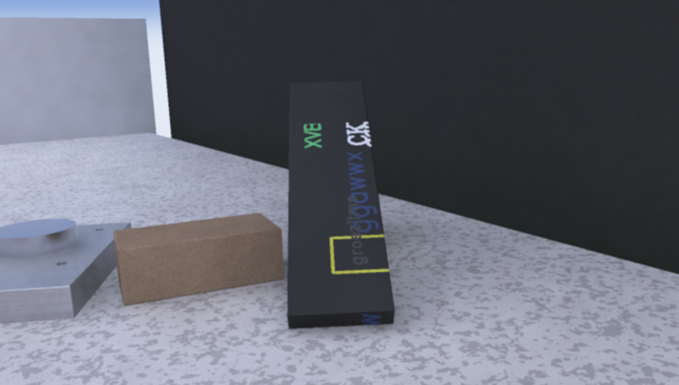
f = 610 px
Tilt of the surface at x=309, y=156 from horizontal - 33 degrees
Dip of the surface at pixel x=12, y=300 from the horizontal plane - 90 degrees
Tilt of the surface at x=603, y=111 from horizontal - 90 degrees
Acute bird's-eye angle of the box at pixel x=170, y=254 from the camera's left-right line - 23 degrees
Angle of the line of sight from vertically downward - 79 degrees
